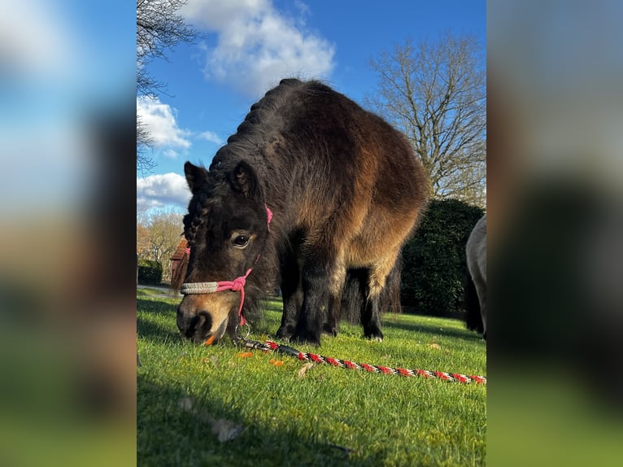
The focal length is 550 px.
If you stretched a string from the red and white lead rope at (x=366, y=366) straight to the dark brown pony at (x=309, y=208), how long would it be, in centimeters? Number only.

49.7

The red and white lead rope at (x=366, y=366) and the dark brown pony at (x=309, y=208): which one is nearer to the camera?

red and white lead rope

